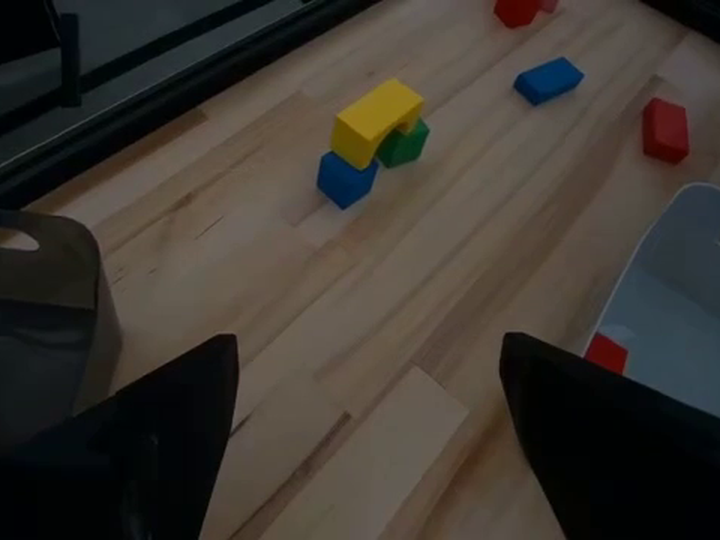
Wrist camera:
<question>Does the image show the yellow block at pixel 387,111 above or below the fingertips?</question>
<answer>above</answer>
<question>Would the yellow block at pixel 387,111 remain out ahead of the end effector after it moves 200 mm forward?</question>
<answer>yes</answer>
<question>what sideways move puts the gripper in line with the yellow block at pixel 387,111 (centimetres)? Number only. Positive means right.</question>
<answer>2.7</answer>
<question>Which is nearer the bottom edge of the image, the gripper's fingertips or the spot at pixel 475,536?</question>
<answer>the spot at pixel 475,536</answer>
